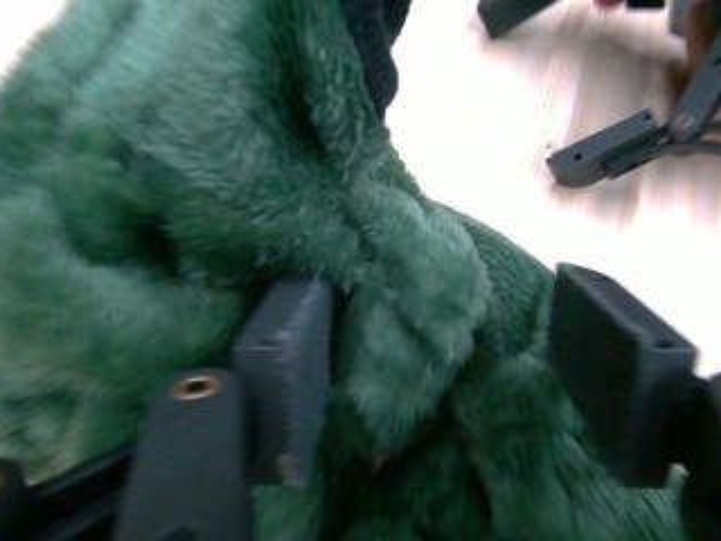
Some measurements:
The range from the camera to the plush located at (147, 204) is 9.7 centimetres.
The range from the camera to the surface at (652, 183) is 21.1 centimetres.
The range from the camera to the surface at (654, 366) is 6.5 centimetres.
